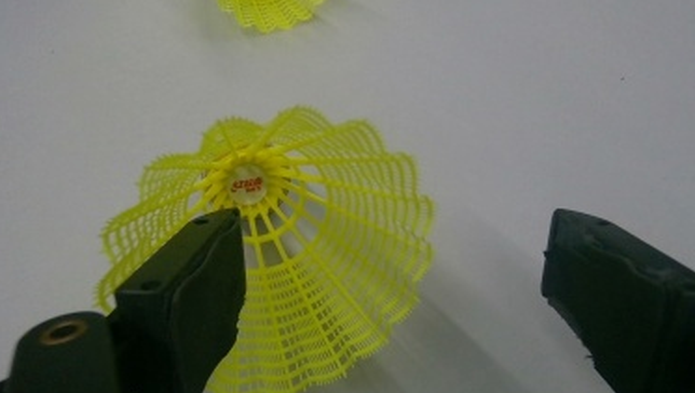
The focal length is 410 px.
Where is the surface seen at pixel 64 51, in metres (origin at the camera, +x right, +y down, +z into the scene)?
(-0.128, -0.066, 0.187)

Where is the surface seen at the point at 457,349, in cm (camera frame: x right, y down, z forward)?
(3.2, 4.4, 11.6)

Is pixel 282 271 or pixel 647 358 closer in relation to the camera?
pixel 647 358

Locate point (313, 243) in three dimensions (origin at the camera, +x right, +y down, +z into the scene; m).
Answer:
(-0.010, 0.014, 0.121)

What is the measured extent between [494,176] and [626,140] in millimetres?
66

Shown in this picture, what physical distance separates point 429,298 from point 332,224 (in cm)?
3.8

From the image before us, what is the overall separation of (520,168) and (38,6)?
0.242m

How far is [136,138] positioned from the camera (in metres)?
0.158

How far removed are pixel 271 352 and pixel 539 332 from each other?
0.079 metres

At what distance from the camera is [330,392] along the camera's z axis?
0.108 metres

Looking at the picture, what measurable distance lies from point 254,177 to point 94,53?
0.384 feet

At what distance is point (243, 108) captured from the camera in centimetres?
17.0

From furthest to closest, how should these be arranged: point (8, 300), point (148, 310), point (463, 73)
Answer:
1. point (463, 73)
2. point (8, 300)
3. point (148, 310)

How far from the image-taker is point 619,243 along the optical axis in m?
0.074

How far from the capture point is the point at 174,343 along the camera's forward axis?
2.44 inches

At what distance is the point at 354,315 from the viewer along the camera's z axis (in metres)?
0.112

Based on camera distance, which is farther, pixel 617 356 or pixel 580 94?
pixel 580 94

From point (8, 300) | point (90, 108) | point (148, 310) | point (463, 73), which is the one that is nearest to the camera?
point (148, 310)

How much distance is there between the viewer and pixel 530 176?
15.5cm

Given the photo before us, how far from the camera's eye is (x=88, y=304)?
120 mm

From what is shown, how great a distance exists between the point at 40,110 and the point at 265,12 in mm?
108

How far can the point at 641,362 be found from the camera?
0.064 meters

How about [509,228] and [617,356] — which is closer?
[617,356]
